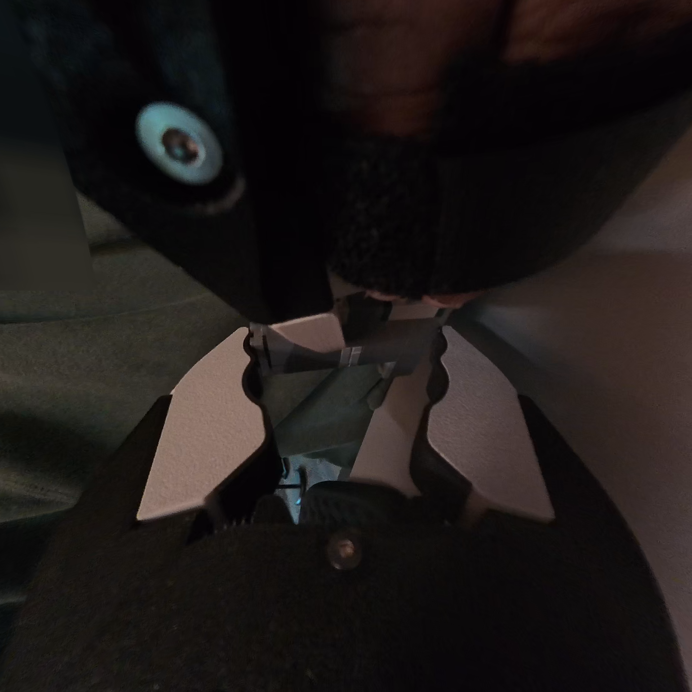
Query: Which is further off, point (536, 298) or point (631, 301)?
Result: Point (536, 298).
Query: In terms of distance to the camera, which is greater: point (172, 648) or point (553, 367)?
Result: Point (553, 367).
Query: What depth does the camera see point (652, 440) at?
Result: 98 millimetres.
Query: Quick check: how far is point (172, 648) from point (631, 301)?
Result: 161 millimetres.
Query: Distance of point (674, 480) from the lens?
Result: 93 millimetres.
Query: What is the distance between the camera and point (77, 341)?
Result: 169 millimetres.
